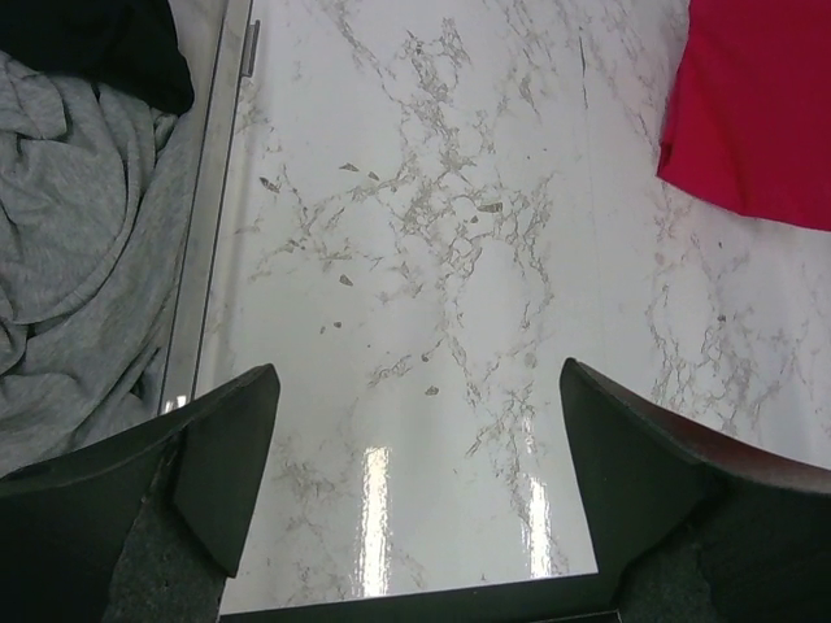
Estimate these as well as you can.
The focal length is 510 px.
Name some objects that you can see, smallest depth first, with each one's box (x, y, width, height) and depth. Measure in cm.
- gray cloth: [0, 52, 193, 424]; 27.7 cm
- black cloth: [0, 0, 193, 114]; 29.3 cm
- red cloth: [658, 0, 173, 230]; 51.6 cm

